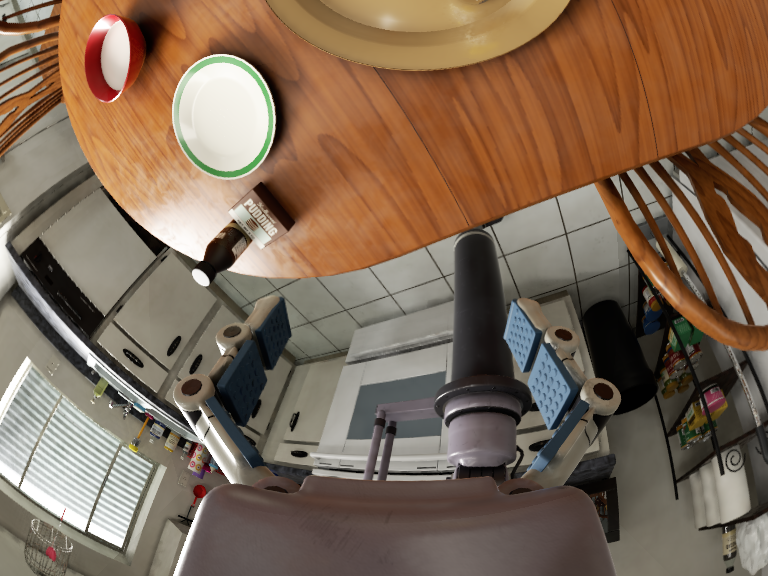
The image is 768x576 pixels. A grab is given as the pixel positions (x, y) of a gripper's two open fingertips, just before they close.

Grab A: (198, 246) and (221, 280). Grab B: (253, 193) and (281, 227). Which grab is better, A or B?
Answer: A

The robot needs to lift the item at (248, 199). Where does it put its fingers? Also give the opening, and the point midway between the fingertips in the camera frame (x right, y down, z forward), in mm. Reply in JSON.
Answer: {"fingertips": [[195, 248], [226, 281]], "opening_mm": 70, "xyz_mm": [-260, -34, 398]}

